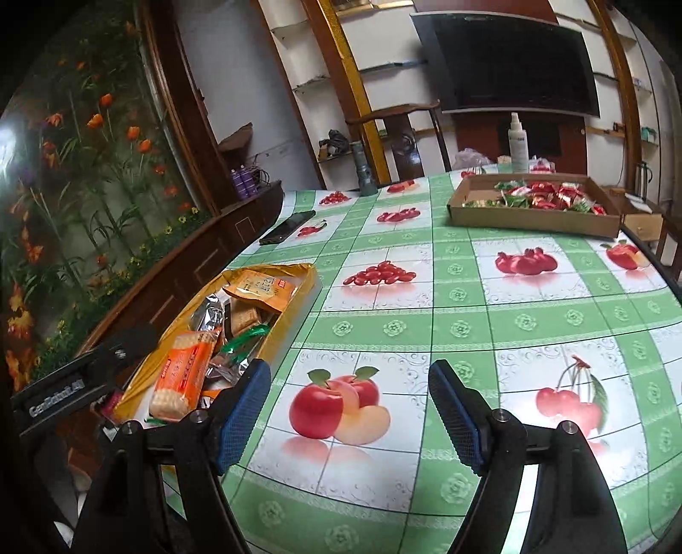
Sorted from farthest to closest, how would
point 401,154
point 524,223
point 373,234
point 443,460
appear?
point 401,154
point 373,234
point 524,223
point 443,460

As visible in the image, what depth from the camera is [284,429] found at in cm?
20.0

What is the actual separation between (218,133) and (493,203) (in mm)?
2063

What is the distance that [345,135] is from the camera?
1460 mm

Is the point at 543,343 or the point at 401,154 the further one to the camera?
the point at 401,154

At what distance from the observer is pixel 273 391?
237mm

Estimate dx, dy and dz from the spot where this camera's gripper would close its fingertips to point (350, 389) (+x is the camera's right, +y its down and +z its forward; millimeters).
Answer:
(1, 47, 88)

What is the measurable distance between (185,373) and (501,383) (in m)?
0.287

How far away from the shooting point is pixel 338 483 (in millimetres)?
152

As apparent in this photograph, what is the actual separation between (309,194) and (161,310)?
2.774ft

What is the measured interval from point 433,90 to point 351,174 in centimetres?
80.0

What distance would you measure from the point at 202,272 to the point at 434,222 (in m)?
1.225

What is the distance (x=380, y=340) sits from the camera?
25.5 centimetres

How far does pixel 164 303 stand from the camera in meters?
0.978

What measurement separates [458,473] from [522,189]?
0.477 metres

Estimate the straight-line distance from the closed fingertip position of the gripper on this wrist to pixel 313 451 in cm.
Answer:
10.4

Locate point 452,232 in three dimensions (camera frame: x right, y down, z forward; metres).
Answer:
(0.166, -0.098, 0.386)

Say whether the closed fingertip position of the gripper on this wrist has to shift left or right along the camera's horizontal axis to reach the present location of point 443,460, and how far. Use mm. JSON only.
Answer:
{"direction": "right", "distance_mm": 64}

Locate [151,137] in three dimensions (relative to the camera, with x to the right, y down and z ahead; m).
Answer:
(-1.063, -0.848, 0.927)

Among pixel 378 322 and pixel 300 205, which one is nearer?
pixel 378 322

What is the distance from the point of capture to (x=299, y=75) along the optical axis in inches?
48.78

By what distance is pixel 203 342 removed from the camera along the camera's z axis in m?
0.250

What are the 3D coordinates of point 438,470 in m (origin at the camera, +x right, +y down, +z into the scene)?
(0.061, 0.119, 0.140)

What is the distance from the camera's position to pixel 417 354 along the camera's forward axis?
22.6cm

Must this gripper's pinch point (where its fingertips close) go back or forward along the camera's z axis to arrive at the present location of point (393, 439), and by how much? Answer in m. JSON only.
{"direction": "forward", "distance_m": 0.040}

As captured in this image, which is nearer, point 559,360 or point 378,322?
point 559,360

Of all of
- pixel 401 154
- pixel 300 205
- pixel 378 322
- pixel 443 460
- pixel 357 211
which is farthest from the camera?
pixel 401 154
